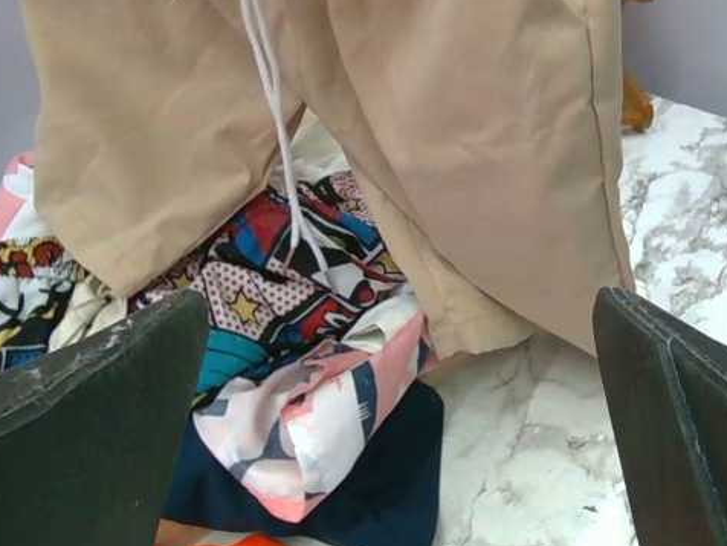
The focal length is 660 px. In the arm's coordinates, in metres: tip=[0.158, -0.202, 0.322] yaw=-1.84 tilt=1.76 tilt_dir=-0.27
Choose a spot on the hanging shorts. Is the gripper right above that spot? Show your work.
Hanging shorts: pixel (439, 75)
Spot straight below the gripper: below the picture
Gap right in the picture ~ 0.009 m
Gap up in the picture ~ 0.188 m
Picture right, in the arm's axes = (cos(yaw), sin(yaw)) = (cos(-1.84), sin(-1.84)) = (-0.266, -0.964)
Picture up, in the arm's axes = (-sin(yaw), cos(yaw)) = (0.964, -0.266)
Move = gap right * picture right + gap up * picture up = 0.009 * (-0.266, -0.964) + 0.188 * (0.964, -0.266) = (0.179, -0.059) m
Goal = tip + move = (0.158, -0.202) + (0.179, -0.059) = (0.337, -0.261) m
Distance to move = sqrt(0.179**2 + (-0.059)**2) = 0.188 m
Lined up (within 0.02 m)? 0.188 >= 0.02, so no
